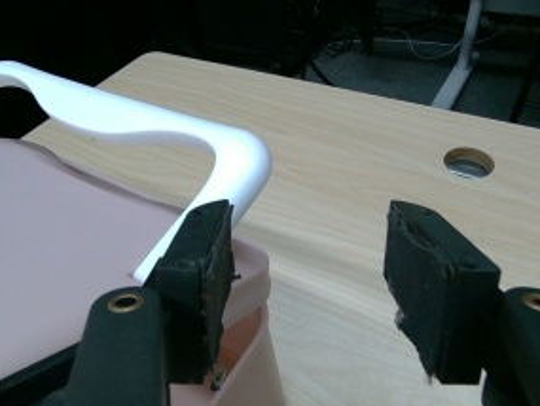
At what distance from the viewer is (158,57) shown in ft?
2.273

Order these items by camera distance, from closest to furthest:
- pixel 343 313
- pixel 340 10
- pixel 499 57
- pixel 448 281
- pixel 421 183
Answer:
pixel 448 281, pixel 343 313, pixel 421 183, pixel 499 57, pixel 340 10

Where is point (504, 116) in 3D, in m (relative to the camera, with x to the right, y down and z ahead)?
(0.833, -0.306, 1.445)

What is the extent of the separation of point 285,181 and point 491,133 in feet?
0.789

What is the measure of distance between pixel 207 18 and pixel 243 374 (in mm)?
1709

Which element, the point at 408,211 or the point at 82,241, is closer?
the point at 408,211

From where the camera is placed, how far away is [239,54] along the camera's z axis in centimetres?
175.6

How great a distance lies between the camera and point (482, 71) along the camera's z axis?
1.651 m

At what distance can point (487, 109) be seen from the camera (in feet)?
4.868

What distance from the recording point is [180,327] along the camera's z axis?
0.074 meters

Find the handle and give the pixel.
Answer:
(108,116)

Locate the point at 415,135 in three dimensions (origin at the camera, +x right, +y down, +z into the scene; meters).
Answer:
(0.168, -0.078, 0.473)

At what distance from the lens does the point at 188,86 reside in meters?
0.614

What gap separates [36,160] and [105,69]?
1391mm

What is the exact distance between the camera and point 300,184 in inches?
17.36

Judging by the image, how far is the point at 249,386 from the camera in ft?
0.678

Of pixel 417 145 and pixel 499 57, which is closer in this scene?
pixel 417 145

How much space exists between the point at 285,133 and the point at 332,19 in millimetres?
1659
